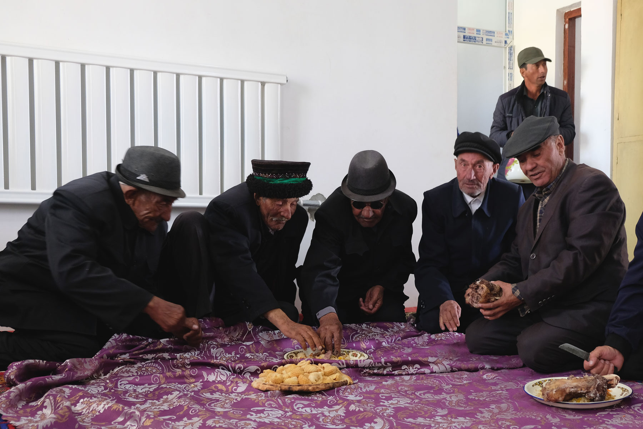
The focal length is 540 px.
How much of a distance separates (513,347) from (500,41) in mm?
5222

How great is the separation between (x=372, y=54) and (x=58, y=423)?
3.74 meters

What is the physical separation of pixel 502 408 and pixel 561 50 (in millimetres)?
5806

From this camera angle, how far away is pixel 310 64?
437 centimetres

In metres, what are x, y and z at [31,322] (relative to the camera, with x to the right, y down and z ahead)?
(-1.27, 0.47, 2.38)

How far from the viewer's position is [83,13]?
3662 mm

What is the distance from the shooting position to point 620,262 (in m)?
2.53

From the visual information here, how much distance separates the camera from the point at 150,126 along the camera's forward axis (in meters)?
3.77

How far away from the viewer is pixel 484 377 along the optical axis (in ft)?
7.64

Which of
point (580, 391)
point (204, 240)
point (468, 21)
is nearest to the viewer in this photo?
point (580, 391)

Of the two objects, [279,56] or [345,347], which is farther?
[279,56]

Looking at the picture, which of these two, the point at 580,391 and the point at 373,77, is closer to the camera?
the point at 580,391

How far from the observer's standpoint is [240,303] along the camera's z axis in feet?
9.25

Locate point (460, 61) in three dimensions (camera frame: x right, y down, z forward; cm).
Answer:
(171, -188, 668)

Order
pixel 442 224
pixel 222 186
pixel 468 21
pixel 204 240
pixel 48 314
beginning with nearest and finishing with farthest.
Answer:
pixel 48 314, pixel 204 240, pixel 442 224, pixel 222 186, pixel 468 21

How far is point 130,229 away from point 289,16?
2.44 metres

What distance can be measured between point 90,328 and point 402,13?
3.61 meters

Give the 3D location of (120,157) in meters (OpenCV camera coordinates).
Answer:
(-1.37, -0.39, 3.71)

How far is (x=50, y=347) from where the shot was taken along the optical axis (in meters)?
2.38

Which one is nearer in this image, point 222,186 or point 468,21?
point 222,186

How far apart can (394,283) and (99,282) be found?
1850 mm

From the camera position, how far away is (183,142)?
388cm

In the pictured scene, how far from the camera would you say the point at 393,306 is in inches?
135
